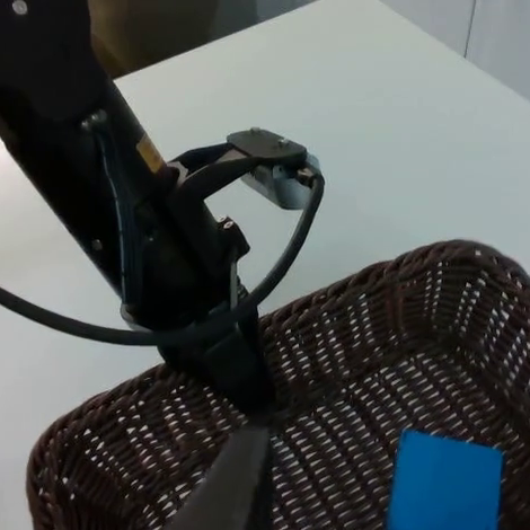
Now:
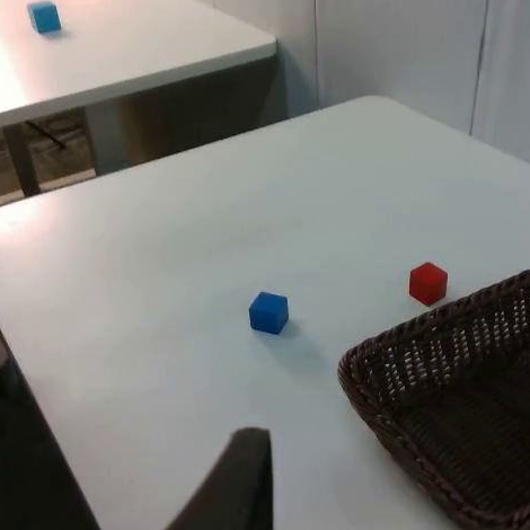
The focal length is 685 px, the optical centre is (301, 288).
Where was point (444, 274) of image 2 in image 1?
hidden
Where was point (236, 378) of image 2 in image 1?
hidden
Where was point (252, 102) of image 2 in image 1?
out of view
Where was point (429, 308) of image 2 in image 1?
hidden
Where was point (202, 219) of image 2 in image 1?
hidden
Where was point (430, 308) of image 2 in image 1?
hidden
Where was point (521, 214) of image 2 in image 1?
[516, 183]
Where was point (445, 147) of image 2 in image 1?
[433, 73]
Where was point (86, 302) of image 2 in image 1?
out of view
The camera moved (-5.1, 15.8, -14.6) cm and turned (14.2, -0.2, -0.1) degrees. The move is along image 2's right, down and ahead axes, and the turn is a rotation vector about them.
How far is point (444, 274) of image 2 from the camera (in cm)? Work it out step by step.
In image 1: hidden, so can't triangulate
Estimated depth ≈ 70.1 cm
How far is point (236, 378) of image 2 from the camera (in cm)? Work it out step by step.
In image 1: hidden, so can't triangulate
Estimated depth ≈ 63.1 cm
